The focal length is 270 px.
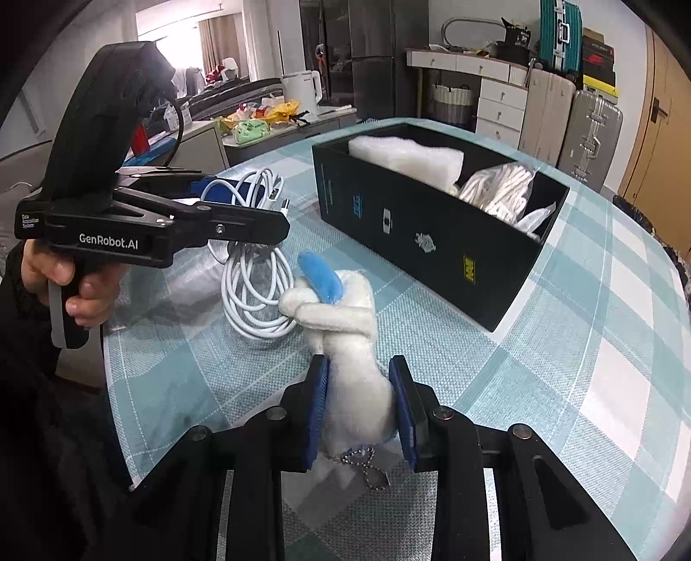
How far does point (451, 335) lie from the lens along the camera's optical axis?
0.510ft

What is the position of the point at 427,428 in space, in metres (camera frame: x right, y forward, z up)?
(0.021, 0.073, -0.040)

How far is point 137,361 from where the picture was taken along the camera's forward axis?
0.145 metres

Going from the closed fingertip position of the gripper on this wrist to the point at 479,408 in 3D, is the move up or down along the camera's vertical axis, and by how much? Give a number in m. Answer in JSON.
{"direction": "down", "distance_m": 0.023}

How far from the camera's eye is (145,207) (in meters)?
0.092

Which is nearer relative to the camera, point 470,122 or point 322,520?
point 322,520

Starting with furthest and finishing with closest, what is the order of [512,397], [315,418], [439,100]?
[439,100] > [512,397] > [315,418]

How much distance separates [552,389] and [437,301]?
0.325 ft

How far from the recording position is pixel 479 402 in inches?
5.02

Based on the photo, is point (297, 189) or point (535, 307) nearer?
point (535, 307)

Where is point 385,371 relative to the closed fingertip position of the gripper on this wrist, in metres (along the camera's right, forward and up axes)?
(0.014, 0.014, -0.004)

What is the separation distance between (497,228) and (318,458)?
0.468 ft

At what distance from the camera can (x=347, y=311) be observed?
0.113 metres

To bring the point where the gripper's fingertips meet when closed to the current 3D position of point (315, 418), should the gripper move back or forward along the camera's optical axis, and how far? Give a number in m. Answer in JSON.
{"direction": "back", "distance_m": 0.047}

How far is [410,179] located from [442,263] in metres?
0.055

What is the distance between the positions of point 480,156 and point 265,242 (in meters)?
0.194

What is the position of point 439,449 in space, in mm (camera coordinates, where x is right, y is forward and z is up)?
(24, 67, -45)

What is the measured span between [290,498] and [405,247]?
6.48 inches

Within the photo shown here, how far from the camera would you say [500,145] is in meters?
0.410

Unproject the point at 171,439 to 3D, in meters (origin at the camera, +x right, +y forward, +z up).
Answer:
(-0.113, 0.113, -0.085)

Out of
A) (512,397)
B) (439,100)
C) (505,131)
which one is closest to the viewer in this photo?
(512,397)

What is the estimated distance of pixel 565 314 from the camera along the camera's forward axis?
0.525 ft

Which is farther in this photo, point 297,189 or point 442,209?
point 297,189

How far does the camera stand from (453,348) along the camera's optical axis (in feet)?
0.491

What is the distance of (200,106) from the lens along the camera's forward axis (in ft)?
3.772

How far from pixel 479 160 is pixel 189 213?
0.225m

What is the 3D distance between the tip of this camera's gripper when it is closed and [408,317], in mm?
53
